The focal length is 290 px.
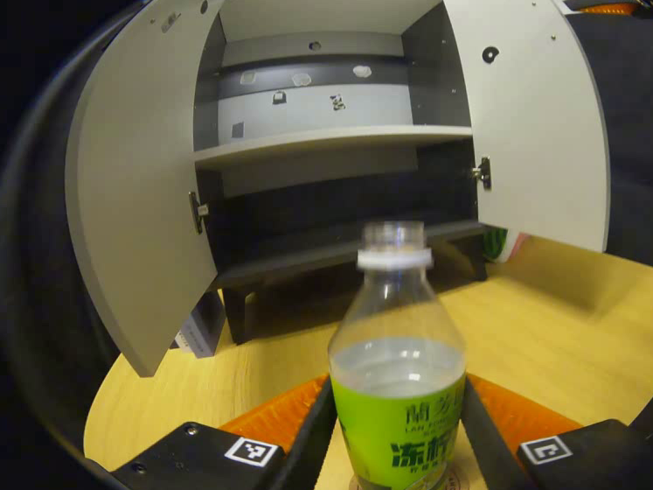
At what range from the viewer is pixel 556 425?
0.05 meters

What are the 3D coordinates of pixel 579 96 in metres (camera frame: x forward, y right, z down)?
(0.176, 0.267, -0.208)

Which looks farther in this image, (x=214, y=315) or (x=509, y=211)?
(x=214, y=315)

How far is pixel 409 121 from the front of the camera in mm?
644

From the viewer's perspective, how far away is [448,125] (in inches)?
18.99

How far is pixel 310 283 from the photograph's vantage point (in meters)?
0.65

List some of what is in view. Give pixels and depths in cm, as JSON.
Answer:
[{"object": "bottle", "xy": [399, 380], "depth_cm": 9.2}, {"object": "table", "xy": [583, 335], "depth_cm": 24.3}]

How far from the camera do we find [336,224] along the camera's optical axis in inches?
24.73

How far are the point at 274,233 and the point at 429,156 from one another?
40.0 centimetres

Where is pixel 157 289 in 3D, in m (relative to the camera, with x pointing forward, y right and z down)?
(0.210, -0.151, 0.039)

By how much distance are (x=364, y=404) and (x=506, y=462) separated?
0.06 m

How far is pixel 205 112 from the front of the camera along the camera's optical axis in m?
0.45

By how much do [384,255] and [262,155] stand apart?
41.4 centimetres

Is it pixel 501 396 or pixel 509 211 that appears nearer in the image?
pixel 501 396

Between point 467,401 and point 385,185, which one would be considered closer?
point 467,401

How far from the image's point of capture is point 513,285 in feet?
1.39

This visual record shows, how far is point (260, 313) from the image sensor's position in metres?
0.54

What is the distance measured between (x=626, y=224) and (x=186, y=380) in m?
0.99
